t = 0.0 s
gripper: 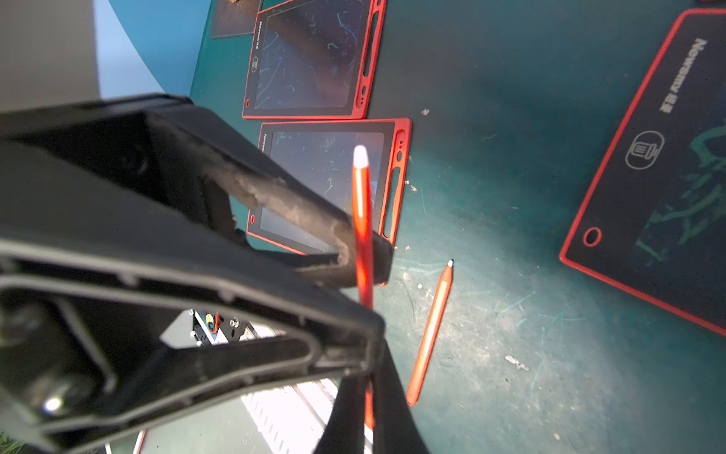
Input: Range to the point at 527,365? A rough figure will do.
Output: around 0.17 m
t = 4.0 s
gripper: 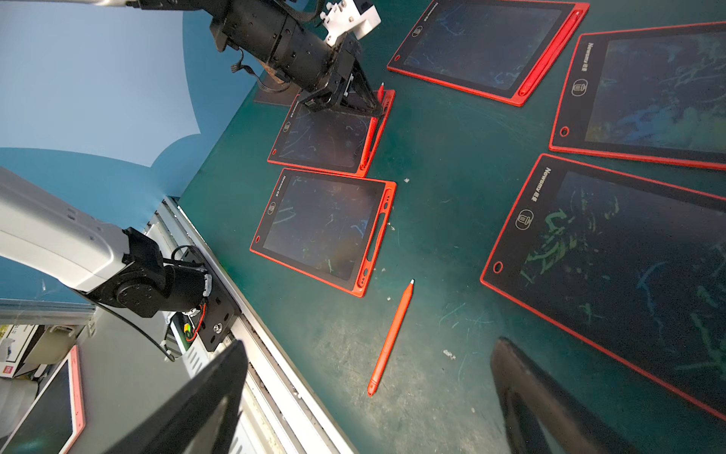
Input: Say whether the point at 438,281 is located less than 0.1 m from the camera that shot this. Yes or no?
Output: no
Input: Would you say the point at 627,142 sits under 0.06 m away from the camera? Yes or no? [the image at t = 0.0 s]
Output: no
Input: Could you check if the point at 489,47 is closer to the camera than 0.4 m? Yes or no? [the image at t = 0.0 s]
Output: yes
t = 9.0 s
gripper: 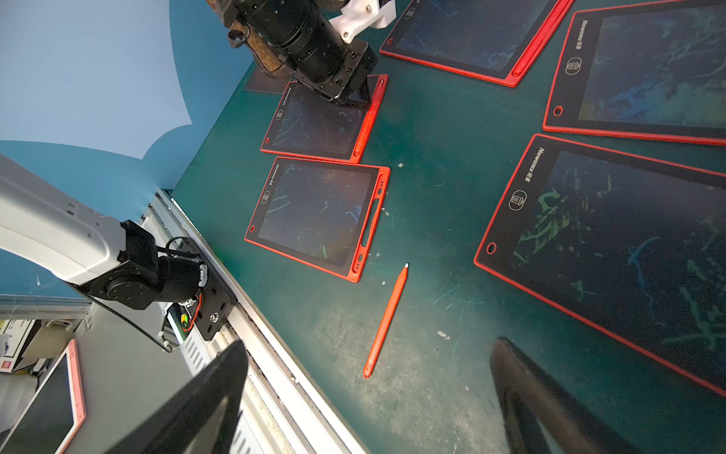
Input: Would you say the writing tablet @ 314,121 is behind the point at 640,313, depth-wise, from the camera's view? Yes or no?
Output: yes
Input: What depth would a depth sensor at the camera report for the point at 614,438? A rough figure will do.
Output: around 0.06 m
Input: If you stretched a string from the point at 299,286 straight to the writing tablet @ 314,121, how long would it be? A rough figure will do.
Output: around 0.26 m
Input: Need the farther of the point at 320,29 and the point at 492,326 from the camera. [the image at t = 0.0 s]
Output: the point at 320,29
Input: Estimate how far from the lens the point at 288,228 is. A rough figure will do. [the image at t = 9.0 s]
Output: around 0.39 m
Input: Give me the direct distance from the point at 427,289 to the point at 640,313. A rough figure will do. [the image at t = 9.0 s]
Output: around 0.16 m
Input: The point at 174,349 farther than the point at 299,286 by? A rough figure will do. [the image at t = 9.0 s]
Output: around 0.07 m
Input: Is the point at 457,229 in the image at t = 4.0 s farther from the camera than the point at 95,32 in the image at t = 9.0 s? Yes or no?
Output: no
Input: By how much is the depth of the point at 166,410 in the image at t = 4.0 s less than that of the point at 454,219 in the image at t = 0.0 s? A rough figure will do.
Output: 0.14 m
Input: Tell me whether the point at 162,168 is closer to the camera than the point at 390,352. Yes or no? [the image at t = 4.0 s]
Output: no
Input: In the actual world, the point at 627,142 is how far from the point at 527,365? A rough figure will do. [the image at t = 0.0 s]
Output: around 0.14 m
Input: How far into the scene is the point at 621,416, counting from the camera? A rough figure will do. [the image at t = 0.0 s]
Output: around 0.15 m
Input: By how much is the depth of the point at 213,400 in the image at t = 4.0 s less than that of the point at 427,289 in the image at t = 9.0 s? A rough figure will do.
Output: 0.19 m
